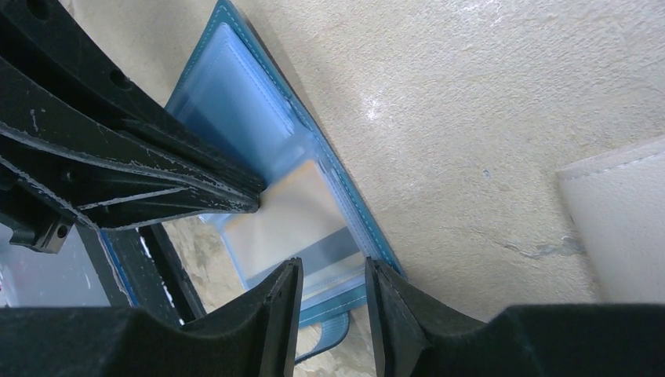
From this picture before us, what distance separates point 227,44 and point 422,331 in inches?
5.88

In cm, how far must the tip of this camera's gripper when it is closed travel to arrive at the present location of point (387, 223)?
3.3

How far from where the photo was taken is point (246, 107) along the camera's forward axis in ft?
0.55

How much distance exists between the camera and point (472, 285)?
13.6cm

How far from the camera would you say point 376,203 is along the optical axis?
15.3 cm

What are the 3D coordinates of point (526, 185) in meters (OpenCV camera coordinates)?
(0.065, -0.002, 0.118)

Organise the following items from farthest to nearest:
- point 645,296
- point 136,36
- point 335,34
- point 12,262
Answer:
point 12,262 → point 136,36 → point 335,34 → point 645,296

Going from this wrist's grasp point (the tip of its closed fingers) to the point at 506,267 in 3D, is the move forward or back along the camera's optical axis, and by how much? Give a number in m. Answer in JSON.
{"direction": "back", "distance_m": 0.019}

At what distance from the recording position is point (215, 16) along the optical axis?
0.534ft

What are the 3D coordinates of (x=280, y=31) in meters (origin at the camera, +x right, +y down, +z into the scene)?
(-0.028, -0.077, 0.163)

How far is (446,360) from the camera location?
5.0 cm

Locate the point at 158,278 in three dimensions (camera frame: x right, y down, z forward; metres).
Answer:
(-0.150, 0.072, 0.282)

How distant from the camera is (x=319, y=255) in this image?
6.92 inches

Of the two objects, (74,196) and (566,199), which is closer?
(566,199)

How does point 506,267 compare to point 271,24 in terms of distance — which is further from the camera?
point 271,24

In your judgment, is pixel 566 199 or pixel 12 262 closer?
pixel 566 199

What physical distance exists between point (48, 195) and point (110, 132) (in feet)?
0.14

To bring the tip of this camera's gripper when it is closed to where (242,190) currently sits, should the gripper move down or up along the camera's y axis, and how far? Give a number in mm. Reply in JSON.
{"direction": "up", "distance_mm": 37}

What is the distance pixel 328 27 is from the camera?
0.15m

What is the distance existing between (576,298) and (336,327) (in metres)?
0.11

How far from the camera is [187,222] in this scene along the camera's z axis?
244mm

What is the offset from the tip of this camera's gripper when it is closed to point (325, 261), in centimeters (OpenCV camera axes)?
(-0.4, -0.1, 2.8)

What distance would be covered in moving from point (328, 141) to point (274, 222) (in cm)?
5.8

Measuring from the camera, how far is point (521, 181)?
0.12 meters

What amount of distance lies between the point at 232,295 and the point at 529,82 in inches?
8.30

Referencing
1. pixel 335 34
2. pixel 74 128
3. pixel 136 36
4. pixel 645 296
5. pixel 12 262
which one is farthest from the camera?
pixel 12 262

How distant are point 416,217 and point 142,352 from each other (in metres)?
0.12
